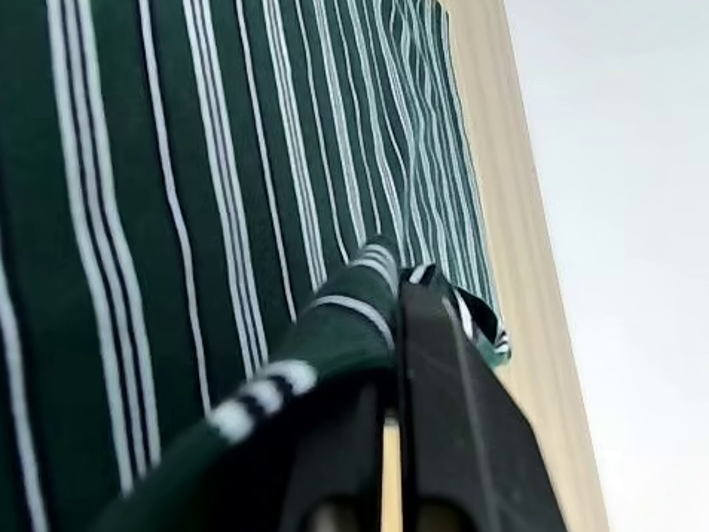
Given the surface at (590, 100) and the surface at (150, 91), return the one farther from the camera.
I'd go with the surface at (590, 100).
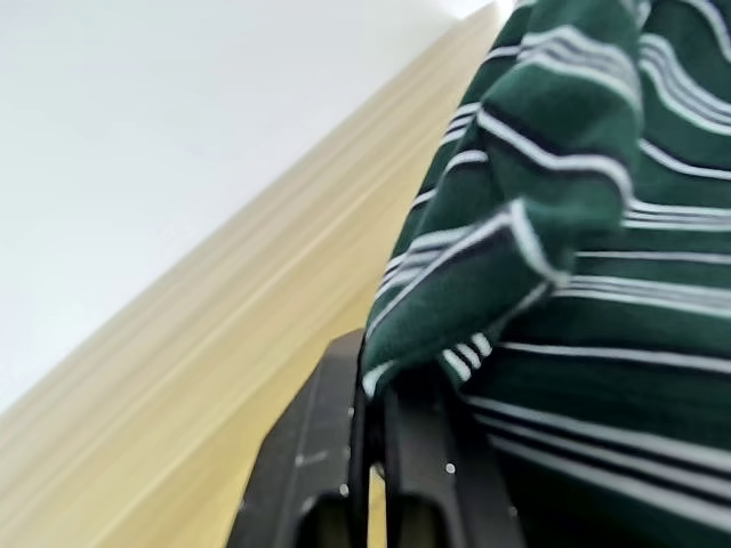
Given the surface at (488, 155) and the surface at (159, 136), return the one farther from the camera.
I'd go with the surface at (159, 136).
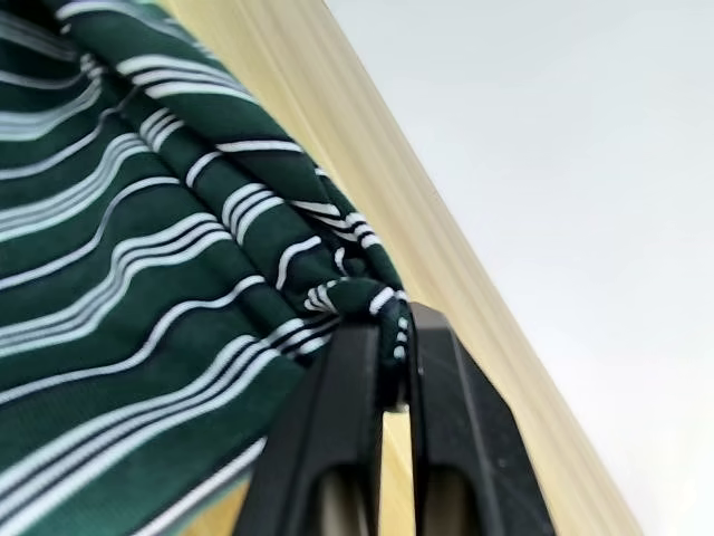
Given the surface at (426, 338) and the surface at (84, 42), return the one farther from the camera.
I'd go with the surface at (84, 42).
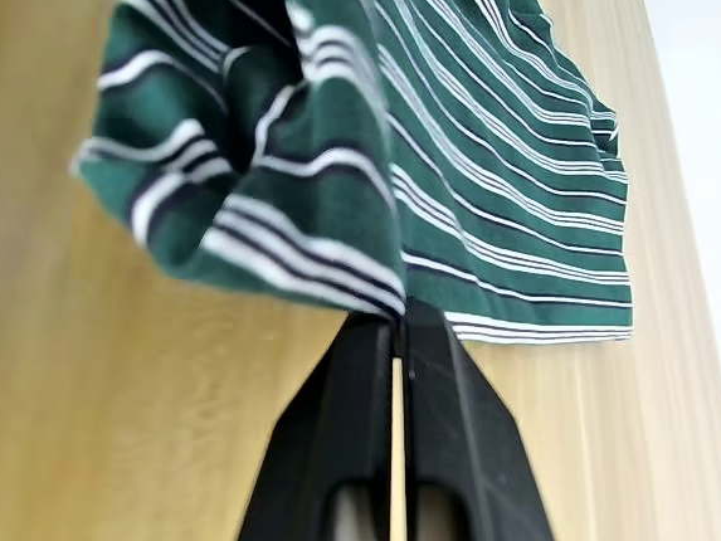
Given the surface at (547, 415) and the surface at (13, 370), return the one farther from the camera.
I'd go with the surface at (547, 415).
